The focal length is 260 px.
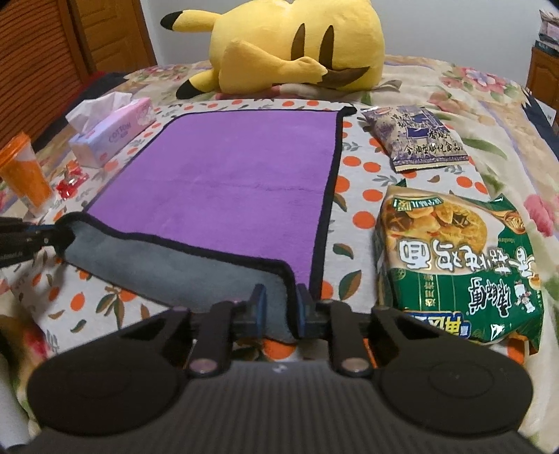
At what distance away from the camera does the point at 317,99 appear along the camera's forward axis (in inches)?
18.51

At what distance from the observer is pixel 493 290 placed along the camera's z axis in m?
0.123

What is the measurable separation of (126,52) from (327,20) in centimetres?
161.6

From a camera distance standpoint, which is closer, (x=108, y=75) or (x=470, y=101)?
(x=470, y=101)

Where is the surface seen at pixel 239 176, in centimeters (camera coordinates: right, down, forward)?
(-4.4, -5.6, 27.4)

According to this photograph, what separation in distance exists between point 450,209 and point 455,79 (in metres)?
0.651

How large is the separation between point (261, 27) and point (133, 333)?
53.9cm

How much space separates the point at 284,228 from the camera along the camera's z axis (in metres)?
0.219

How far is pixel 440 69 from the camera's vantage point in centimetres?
54.8

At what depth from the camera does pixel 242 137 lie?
33.2cm

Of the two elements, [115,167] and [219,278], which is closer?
[219,278]

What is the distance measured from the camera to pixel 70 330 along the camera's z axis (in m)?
0.165

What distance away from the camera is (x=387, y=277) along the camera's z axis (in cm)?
15.2

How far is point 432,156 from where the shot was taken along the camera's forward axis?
0.860 feet

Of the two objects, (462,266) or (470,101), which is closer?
(462,266)

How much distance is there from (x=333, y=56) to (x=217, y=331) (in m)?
0.488

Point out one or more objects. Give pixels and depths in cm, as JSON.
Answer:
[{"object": "green noodle pack", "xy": [458, 265], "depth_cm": 13.7}, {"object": "purple snack bag", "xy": [416, 136], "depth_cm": 26.3}]

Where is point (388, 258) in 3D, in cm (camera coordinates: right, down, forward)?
(6.9, 1.9, 15.4)
